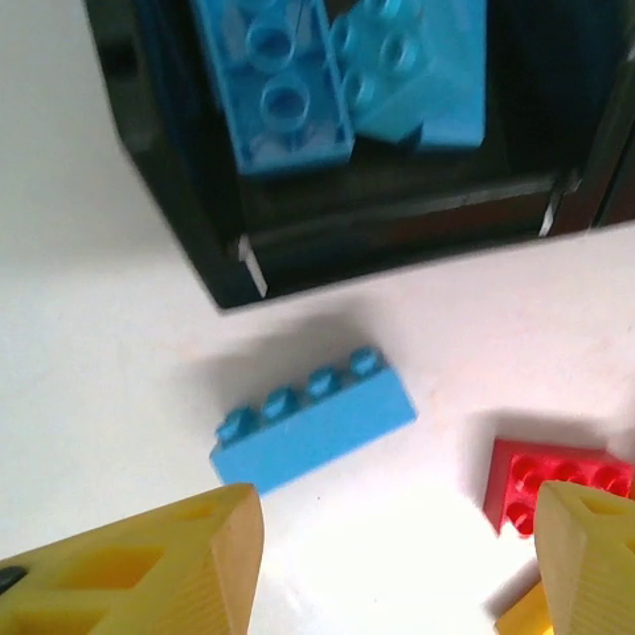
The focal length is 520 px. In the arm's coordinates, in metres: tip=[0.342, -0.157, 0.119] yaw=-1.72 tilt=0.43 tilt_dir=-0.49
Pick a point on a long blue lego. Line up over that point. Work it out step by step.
Long blue lego: pixel (312, 421)
Where the gripper would land: (364, 418)
Error right in the picture ≈ -0.016 m
Error up in the picture ≈ 0.000 m
Picture right, in the arm's axes = (cos(yaw), sin(yaw)) = (cos(-1.72), sin(-1.72)) = (-0.149, -0.989)
Picture up, in the arm's axes = (-sin(yaw), cos(yaw)) = (0.989, -0.149)
Move = error right * picture right + error up * picture up = -0.016 * (-0.149, -0.989) + 0.000 * (0.989, -0.149) = (0.002, 0.016) m
Target = tip + move = (0.342, -0.157) + (0.002, 0.016) = (0.344, -0.141) m
Distance to move = sqrt(0.002^2 + 0.016^2) = 0.016 m
Lined up to begin with (within 0.02 m)? 0.016 < 0.02, so yes
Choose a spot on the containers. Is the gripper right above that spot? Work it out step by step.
Containers: pixel (402, 225)
Where the gripper would land: (364, 418)
Error right in the picture ≈ 0.011 m
Error up in the picture ≈ 0.058 m
Picture right, in the arm's axes = (cos(yaw), sin(yaw)) = (cos(-1.72), sin(-1.72)) = (-0.149, -0.989)
Picture up, in the arm's axes = (-sin(yaw), cos(yaw)) = (0.989, -0.149)
Move = error right * picture right + error up * picture up = 0.011 * (-0.149, -0.989) + 0.058 * (0.989, -0.149) = (0.056, -0.020) m
Target = tip + move = (0.342, -0.157) + (0.056, -0.020) = (0.398, -0.177) m
Distance to move = sqrt(0.056^2 + (-0.020)^2) = 0.059 m
Lined up (within 0.02 m)? 0.059 >= 0.02, so no
